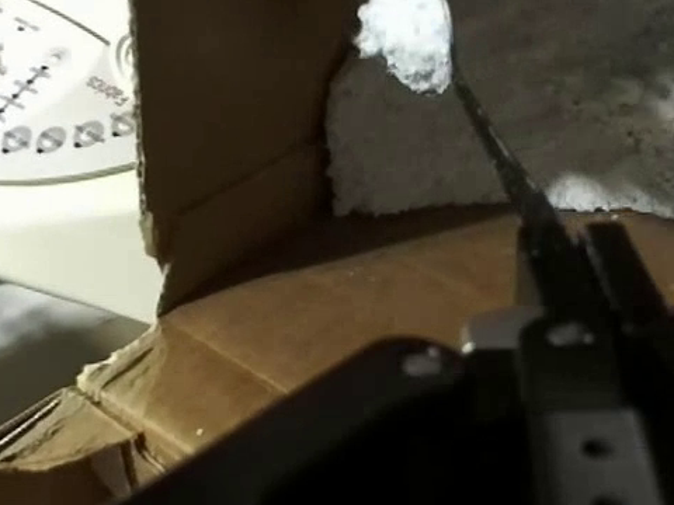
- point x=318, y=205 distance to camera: 36.1 cm
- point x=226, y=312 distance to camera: 31.7 cm
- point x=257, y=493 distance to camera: 10.0 cm
